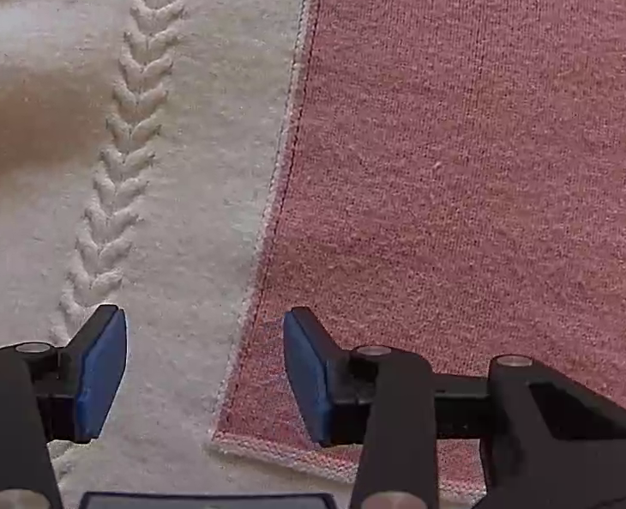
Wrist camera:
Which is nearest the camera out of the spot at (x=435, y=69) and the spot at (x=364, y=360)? The spot at (x=364, y=360).
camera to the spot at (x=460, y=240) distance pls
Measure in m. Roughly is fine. 0.19 meters.
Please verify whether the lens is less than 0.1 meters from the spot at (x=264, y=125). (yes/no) No.
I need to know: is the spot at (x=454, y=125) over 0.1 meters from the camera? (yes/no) Yes.
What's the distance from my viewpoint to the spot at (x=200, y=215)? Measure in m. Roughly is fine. 0.20 meters.
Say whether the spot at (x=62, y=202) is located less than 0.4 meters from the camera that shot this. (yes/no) Yes.
